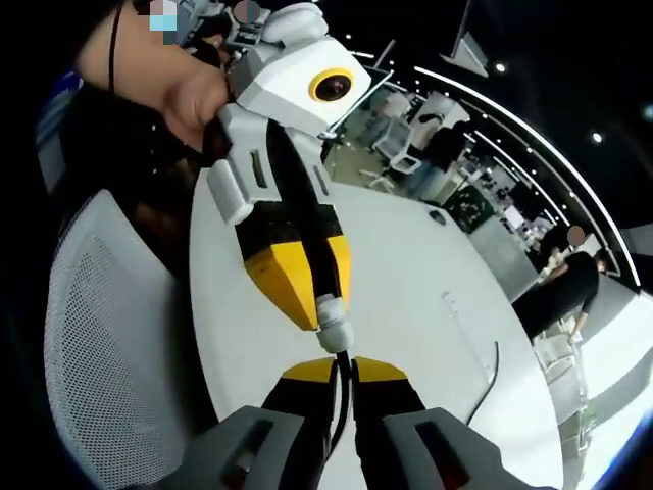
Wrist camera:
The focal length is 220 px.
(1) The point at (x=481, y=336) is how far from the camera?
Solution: about 51.2 centimetres
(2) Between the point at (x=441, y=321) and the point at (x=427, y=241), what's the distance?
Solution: about 32.8 centimetres
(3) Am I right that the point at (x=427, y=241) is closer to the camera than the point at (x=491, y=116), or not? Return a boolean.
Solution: true
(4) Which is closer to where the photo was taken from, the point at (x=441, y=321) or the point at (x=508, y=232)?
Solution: the point at (x=441, y=321)
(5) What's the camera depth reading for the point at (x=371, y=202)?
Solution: about 70.1 centimetres
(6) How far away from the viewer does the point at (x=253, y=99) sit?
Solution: about 8.7 centimetres
